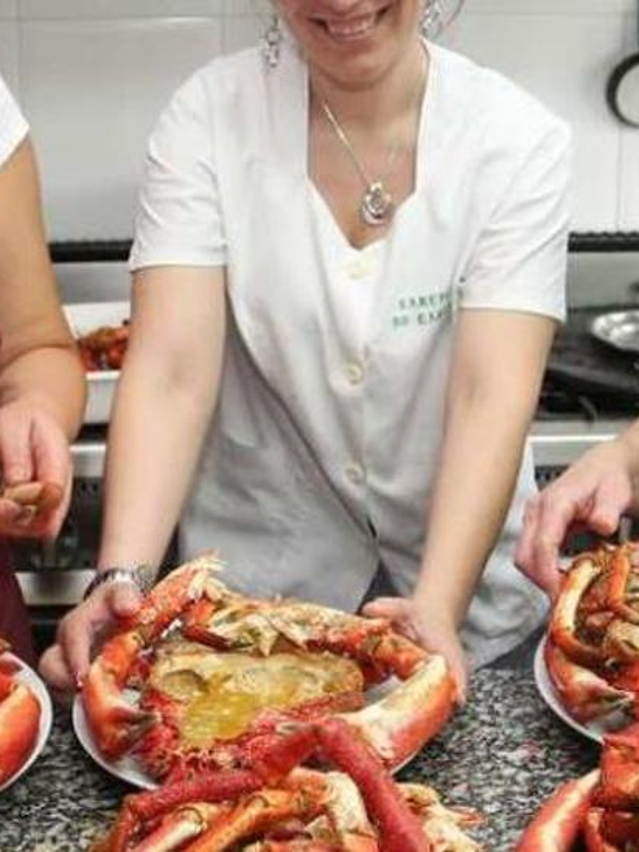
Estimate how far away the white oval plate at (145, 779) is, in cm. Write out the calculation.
Edge pixels: (74, 699), (398, 685)
Actual size ≈ 29.8 cm
Apparent size = √((398 − 74)² + (699 − 685)²) = 324 px
Focal length ≈ 1730 px
Depth = focal length × actual size / apparent size = 1730 × 29.8 / 324 = 159.1 cm
